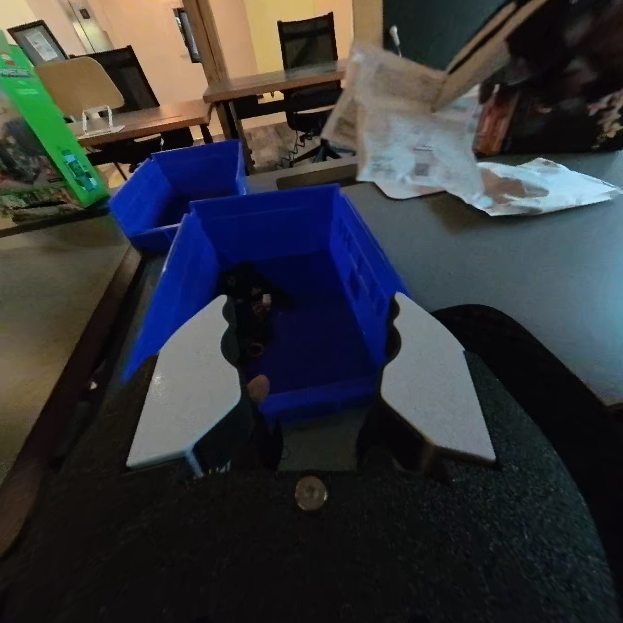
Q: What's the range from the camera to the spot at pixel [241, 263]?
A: ~41.3 cm
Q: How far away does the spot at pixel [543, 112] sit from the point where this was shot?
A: ~55.6 cm
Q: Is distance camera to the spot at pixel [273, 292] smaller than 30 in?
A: yes
